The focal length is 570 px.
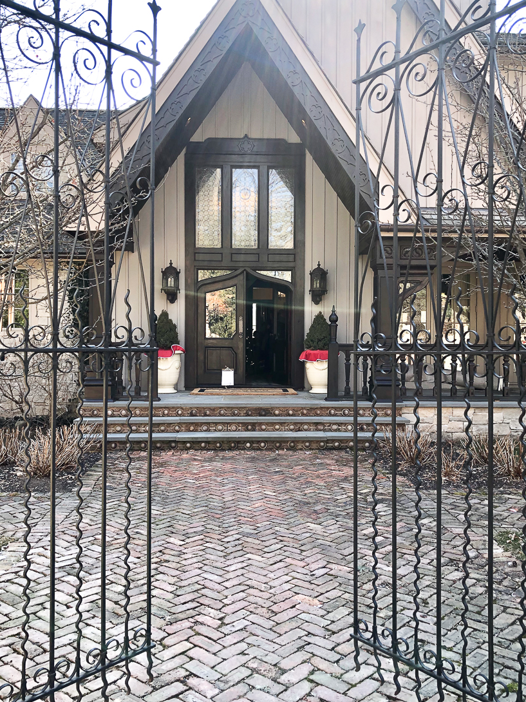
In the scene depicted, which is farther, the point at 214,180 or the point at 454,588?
the point at 214,180

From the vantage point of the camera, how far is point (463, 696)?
2982 mm

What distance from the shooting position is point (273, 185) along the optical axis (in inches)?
514

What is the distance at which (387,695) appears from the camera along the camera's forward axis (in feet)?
10.4

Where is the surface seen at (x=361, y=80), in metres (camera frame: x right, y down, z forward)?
(0.66, -1.81, 3.84)

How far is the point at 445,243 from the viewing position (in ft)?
36.4

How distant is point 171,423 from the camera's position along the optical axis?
32.6 feet

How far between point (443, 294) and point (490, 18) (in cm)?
1118

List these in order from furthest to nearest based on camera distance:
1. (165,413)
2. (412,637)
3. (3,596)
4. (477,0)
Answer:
(165,413), (3,596), (412,637), (477,0)

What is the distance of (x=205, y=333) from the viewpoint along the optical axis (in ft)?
42.6

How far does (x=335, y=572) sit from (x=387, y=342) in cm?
703

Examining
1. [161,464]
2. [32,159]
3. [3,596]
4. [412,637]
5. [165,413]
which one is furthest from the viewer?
[165,413]

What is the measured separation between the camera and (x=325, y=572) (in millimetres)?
4823

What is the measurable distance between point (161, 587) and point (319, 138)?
369 inches

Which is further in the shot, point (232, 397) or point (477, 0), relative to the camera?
point (232, 397)

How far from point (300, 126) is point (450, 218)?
4.59 meters

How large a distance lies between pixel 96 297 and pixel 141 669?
31.8ft

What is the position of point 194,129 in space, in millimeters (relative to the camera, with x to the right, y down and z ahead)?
(-1497, -4818, 12461)

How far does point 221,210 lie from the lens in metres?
13.0

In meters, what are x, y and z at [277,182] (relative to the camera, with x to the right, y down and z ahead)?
(0.32, -3.83, 13.07)

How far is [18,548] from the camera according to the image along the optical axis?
17.3 ft

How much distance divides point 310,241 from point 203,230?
7.98 ft

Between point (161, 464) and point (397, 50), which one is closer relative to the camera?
point (397, 50)
